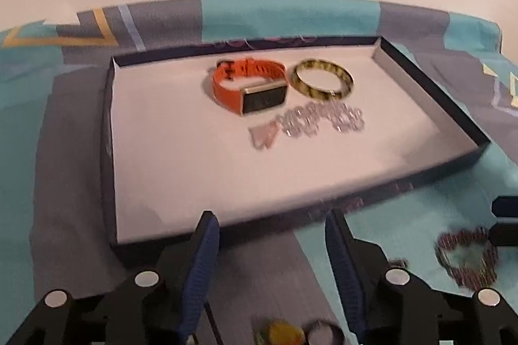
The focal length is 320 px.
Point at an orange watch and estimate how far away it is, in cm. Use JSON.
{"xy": [260, 97], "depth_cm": 25.2}
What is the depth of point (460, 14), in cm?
49.1
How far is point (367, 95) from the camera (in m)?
0.30
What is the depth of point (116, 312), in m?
0.06
